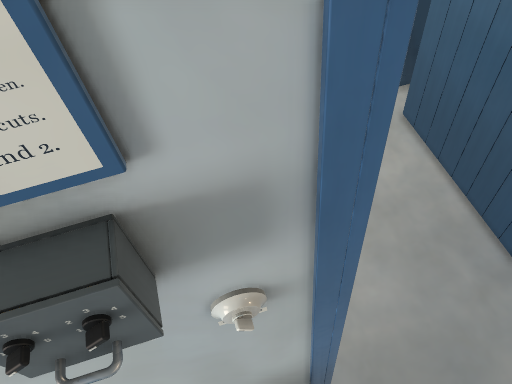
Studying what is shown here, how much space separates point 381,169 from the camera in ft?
7.26

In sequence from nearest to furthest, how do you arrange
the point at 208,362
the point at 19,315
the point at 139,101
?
the point at 139,101 → the point at 19,315 → the point at 208,362

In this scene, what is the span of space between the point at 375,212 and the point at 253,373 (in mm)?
1267

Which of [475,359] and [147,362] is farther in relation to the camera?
[475,359]

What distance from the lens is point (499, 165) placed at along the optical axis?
1746 mm

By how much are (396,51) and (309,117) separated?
9.0 cm

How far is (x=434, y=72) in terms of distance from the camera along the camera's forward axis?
79.05 inches

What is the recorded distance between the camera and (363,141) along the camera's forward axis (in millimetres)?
401

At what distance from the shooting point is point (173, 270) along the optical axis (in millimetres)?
512

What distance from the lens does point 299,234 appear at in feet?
1.75

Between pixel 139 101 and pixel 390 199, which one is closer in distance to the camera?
pixel 139 101

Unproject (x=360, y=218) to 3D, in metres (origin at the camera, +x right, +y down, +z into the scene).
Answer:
(0.133, 0.034, 0.520)

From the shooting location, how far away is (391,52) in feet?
1.06

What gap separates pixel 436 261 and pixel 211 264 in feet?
5.32

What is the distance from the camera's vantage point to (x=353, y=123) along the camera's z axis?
0.38m

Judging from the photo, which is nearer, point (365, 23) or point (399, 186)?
point (365, 23)

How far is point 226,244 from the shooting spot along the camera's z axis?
0.50m

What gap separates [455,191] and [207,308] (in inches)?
71.96

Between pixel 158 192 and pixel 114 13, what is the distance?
7.01 inches

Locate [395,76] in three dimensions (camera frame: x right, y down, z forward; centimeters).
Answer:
(11.8, -9.8, 34.6)

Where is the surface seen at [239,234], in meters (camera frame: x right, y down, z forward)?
(-0.020, 0.051, 0.491)

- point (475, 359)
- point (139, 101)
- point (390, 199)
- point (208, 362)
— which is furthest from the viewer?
point (390, 199)

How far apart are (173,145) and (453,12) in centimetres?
182.9
